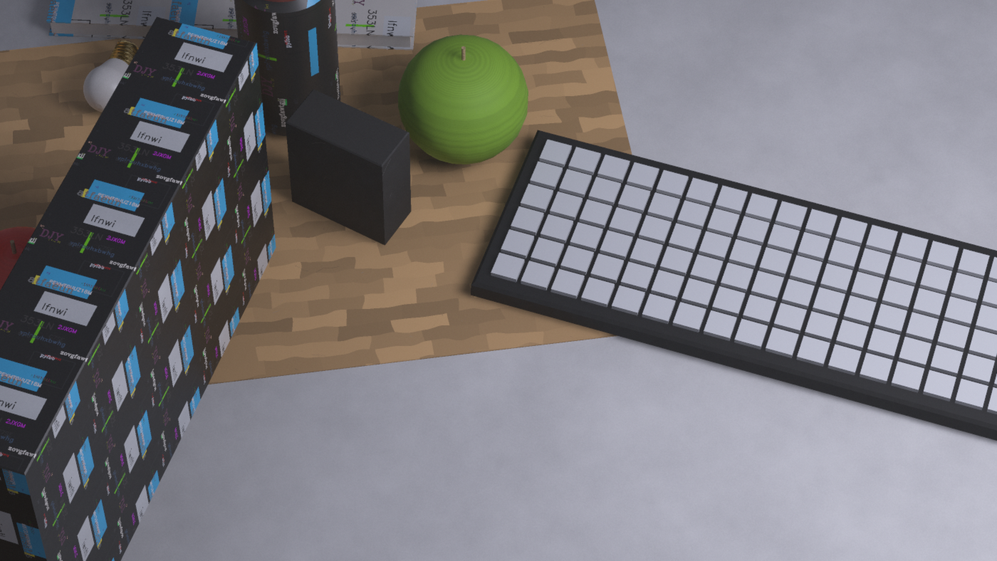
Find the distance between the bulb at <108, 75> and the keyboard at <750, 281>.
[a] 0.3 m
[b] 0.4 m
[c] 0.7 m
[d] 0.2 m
[b] 0.4 m
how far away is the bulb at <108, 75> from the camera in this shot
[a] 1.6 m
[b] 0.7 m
[a] 1.6 m
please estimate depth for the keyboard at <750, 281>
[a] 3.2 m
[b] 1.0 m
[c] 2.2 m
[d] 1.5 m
[d] 1.5 m
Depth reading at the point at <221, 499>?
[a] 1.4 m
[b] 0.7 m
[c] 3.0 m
[a] 1.4 m
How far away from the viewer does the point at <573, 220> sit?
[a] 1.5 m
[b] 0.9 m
[a] 1.5 m
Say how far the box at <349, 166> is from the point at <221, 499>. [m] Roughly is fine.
0.2 m
